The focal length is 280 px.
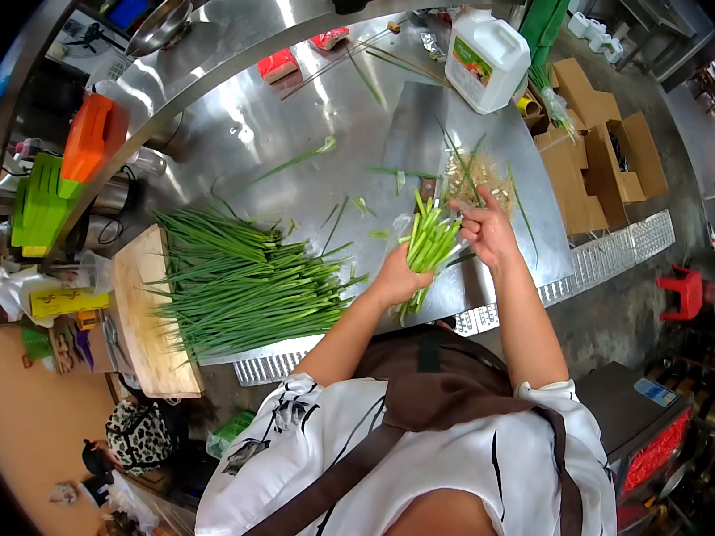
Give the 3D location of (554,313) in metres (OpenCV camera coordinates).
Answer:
(1.025, 0.236, 1.164)

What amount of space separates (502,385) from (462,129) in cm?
48.7

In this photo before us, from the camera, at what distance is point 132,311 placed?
0.63 meters

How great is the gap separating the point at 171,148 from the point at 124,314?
551 mm

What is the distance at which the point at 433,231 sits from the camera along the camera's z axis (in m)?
0.39

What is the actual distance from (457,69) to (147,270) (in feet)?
2.95

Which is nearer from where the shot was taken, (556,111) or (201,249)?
(201,249)

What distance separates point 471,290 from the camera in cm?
49.2

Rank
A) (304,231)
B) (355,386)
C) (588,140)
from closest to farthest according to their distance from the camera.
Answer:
(355,386) → (304,231) → (588,140)

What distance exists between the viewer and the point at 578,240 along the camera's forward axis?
1.13 meters

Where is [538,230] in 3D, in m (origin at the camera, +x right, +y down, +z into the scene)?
(0.360, -0.075, 0.463)

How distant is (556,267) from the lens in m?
0.46

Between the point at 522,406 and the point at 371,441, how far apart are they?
0.486 ft

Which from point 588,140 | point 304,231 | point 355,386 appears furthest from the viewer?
point 588,140

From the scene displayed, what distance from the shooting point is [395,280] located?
41.6 cm

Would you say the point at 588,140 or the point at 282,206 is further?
the point at 588,140

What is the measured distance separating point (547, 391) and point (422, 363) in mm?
184

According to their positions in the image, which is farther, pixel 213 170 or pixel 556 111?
pixel 556 111

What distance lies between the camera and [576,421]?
7.42 inches

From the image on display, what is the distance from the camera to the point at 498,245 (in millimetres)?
348

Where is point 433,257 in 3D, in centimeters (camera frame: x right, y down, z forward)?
(11.3, -1.6, 40.3)

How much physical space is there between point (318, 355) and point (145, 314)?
24.16 inches

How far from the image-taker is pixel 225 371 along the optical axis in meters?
1.52
